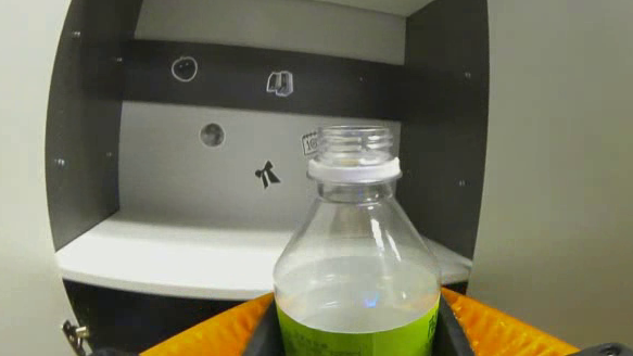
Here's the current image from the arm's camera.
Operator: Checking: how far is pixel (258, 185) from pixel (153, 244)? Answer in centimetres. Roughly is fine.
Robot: Looks like 23 centimetres.
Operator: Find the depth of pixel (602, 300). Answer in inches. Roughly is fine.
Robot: Maybe 8 inches.
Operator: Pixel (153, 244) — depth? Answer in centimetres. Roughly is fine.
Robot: 42 centimetres from the camera.
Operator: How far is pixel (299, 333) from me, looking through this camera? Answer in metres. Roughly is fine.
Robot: Its depth is about 0.11 metres.
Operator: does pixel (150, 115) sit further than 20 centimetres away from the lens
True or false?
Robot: True
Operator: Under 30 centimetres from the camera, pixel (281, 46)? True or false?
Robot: False
